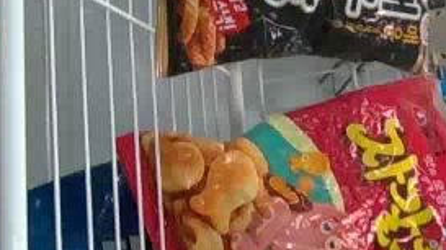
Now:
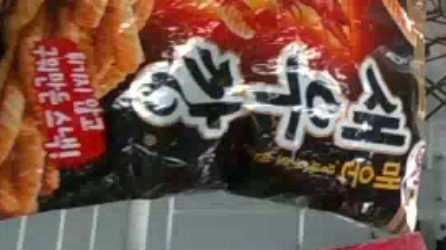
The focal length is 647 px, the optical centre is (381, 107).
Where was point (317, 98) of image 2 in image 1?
out of view
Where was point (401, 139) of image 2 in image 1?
[415, 10]
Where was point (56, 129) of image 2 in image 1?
[220, 12]
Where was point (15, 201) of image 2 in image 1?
[202, 58]
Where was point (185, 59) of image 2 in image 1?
out of view
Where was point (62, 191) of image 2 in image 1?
[227, 51]
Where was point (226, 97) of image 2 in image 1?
out of view
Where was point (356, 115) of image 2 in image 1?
out of view
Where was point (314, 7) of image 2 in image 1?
out of view
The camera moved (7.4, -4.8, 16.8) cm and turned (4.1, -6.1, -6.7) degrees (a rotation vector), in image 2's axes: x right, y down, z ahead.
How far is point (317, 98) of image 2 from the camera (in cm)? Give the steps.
Match in image 1: out of view, so can't triangulate
Estimated depth: about 29.0 cm
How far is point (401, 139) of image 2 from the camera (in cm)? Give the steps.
Match in image 1: (415, 10)
Lens distortion: small
Without the rotation = (415, 10) rotated by (-4.1, 6.1, 6.7) degrees = (493, 65)
Parallax in x = 493 - 401 = 92 px
Pixels from centre = 493 - 381 = 112 px
Depth = (focal length * move right - pixels from centre * move ahead) / parallax = (647 * 7.4 - 112 * 16.8) / 92 = (4787.8 - 1881.6) / 92 = 2906.2 / 92 = 31.6 cm
